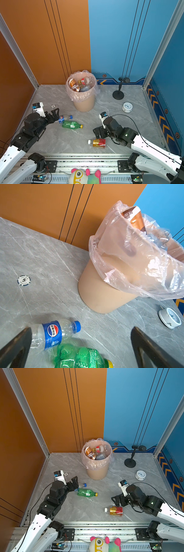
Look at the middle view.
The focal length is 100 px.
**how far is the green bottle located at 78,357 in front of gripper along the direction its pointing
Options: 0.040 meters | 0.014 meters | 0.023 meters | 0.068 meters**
0.068 meters

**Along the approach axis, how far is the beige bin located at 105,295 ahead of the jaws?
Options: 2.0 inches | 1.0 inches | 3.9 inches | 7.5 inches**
7.5 inches

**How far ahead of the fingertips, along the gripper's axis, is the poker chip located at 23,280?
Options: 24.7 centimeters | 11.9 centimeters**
24.7 centimeters

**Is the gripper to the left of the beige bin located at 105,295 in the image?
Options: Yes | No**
Yes

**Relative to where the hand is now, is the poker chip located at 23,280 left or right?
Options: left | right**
left

